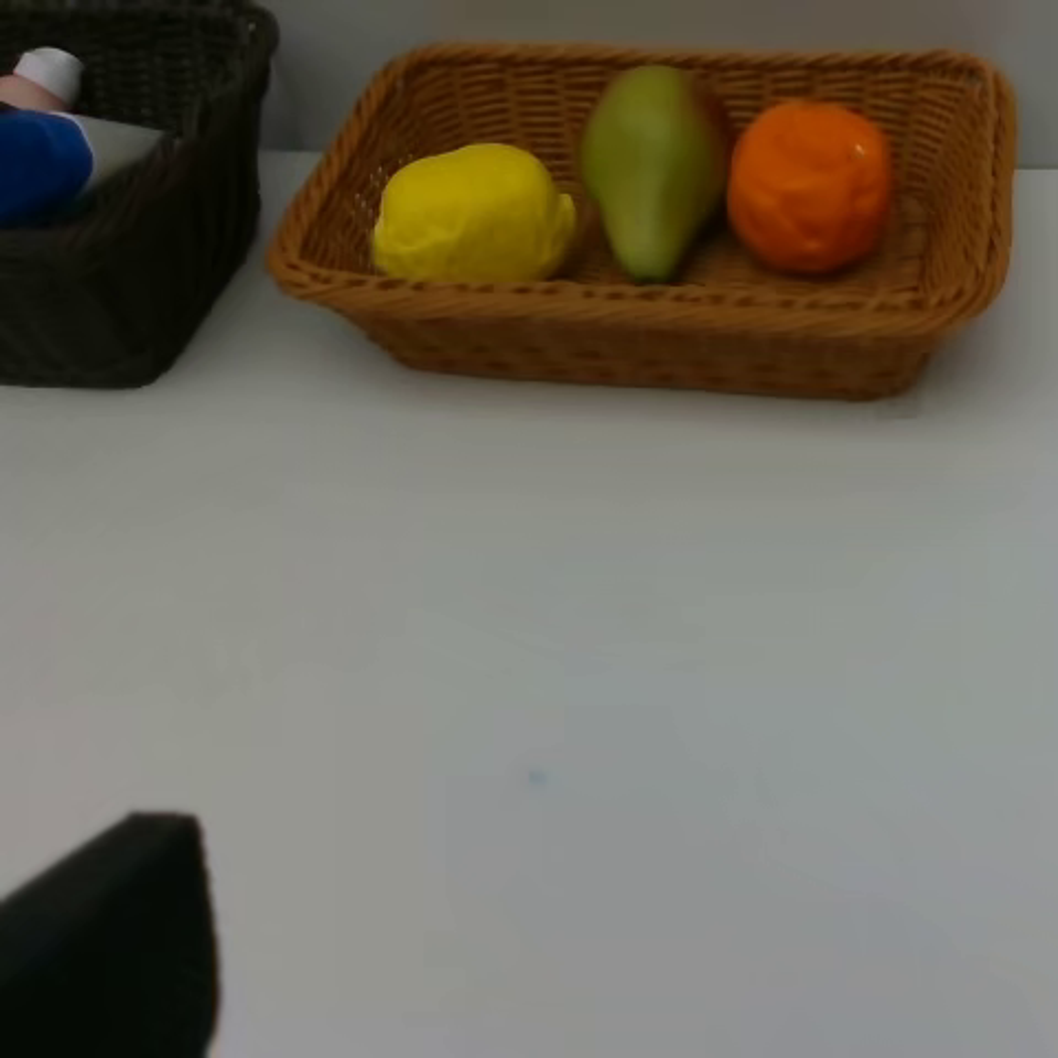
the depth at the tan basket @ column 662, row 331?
About 0.529 m.
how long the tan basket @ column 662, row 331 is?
I'd put the tan basket @ column 662, row 331 at 0.300 m.
